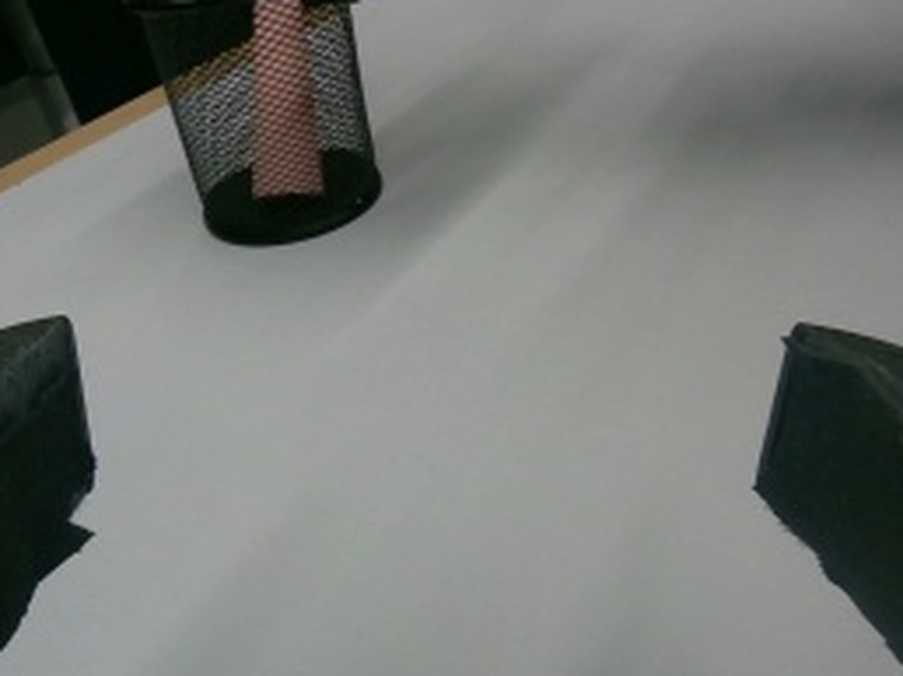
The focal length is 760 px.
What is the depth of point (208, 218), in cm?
33.8
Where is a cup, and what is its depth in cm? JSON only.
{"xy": [211, 145], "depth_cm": 30.6}
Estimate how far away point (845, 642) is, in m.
0.153
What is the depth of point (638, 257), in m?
0.274
